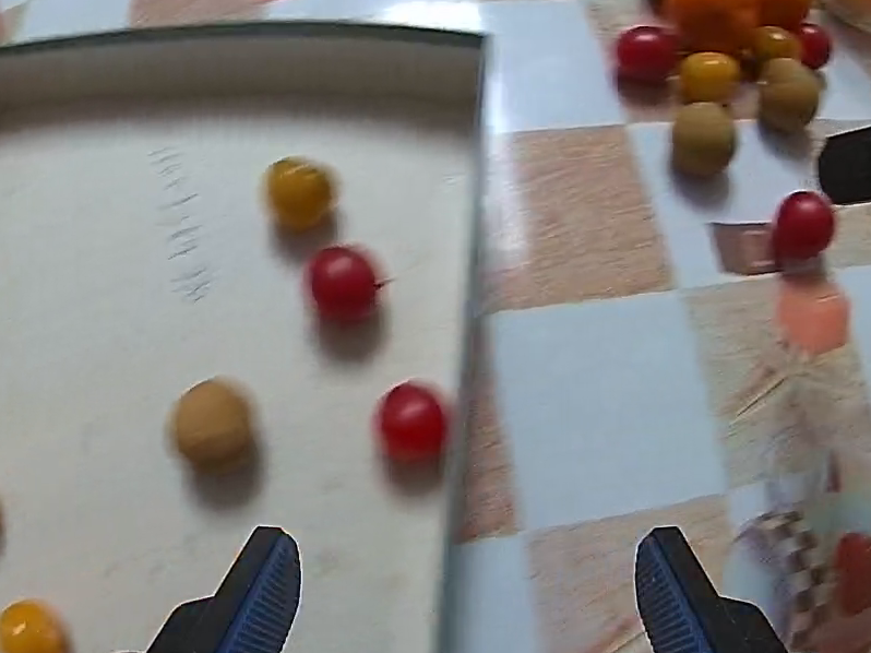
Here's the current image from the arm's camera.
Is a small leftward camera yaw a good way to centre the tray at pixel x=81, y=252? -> Yes
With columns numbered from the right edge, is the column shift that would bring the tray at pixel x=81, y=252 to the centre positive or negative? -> Negative
